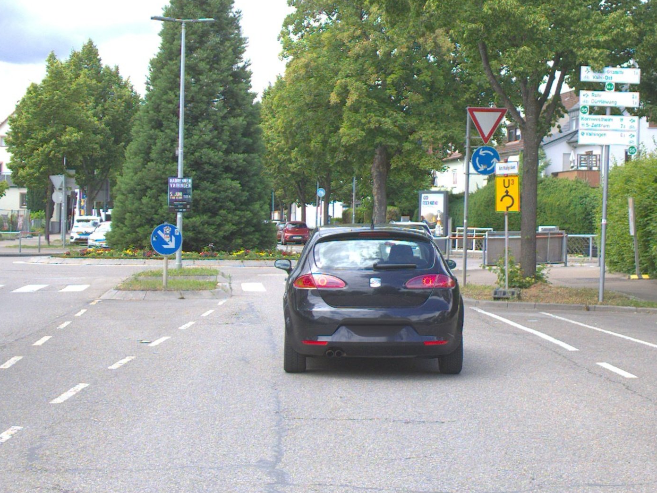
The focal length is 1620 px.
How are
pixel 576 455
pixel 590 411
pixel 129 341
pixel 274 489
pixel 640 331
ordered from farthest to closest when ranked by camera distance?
1. pixel 640 331
2. pixel 129 341
3. pixel 590 411
4. pixel 576 455
5. pixel 274 489

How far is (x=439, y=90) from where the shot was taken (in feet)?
251

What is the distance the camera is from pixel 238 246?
175 ft

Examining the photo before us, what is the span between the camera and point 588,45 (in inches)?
1092

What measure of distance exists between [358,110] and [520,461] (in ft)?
213

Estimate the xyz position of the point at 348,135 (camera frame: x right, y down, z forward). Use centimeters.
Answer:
(94, -509, 7492)

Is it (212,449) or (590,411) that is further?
(590,411)

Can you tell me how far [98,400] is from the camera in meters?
13.4

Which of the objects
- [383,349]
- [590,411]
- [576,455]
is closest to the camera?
[576,455]

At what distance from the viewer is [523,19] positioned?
2685cm

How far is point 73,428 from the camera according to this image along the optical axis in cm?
1164

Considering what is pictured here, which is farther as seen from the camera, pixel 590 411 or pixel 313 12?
pixel 313 12

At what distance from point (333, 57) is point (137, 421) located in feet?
209

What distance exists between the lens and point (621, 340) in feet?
66.1

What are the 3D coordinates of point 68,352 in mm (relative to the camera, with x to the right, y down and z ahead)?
(-2956, 1195, 18412)

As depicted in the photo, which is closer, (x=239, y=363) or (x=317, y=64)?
(x=239, y=363)

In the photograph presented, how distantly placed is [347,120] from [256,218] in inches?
910

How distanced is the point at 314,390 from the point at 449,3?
13.7 m

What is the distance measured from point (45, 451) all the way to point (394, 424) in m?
2.78

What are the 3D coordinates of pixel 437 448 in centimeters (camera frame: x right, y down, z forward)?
(74, 135, 1094)

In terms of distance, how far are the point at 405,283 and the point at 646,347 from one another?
571 cm

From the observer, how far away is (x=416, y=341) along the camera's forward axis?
572 inches

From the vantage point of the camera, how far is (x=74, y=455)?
33.8 ft
